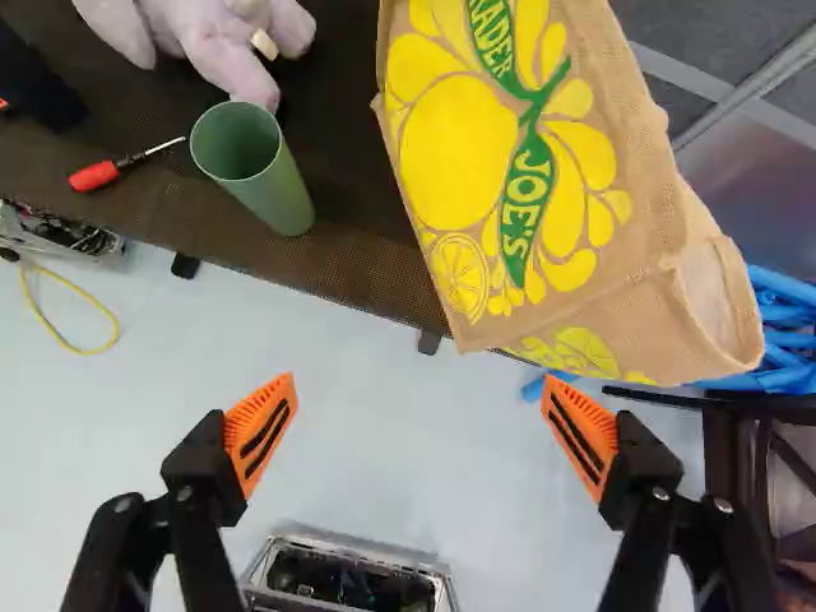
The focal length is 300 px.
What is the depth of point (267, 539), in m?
0.913
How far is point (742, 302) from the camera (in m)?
0.194
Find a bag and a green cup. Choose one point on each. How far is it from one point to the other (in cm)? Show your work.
Bag: at (576, 258), depth ≈ 25.0 cm
Green cup: at (239, 147), depth ≈ 34.5 cm
Difference across the image ≈ 36.8 cm
Depth difference = 34.5 - 25.0 = 9.5 cm
Straight-line distance = sqrt(difference across the image^2 + depth difference^2) = sqrt(36.8^2 + 9.5^2) = 38.0 cm
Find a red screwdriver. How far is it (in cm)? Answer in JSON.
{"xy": [100, 172], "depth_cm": 42.1}
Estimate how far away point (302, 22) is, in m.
0.430
